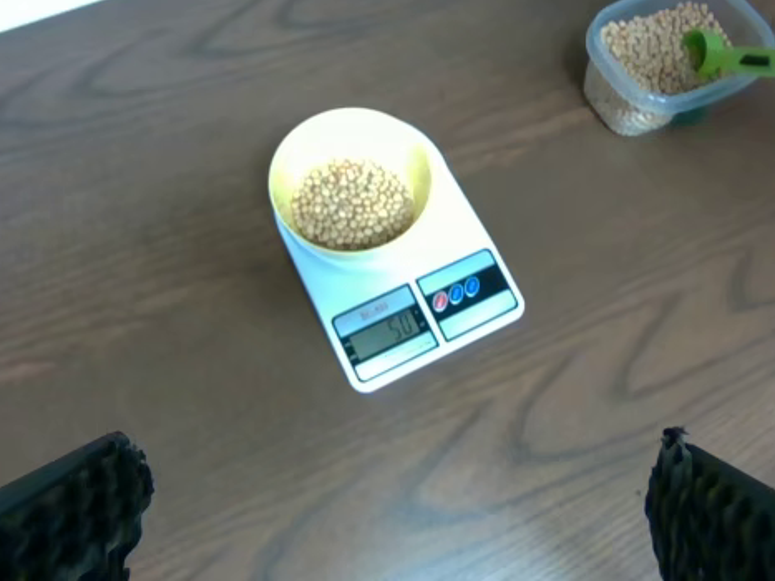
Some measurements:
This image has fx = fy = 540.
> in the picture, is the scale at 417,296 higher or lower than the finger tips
Higher
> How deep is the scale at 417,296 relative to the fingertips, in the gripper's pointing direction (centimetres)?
30.6 centimeters
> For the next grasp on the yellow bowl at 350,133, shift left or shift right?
Left
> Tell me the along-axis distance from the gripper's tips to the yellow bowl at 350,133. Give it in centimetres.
35.3 centimeters
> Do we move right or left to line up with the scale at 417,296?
Right
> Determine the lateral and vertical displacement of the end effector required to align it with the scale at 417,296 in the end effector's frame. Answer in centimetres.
1.0 centimeters right, then 12.4 centimeters down
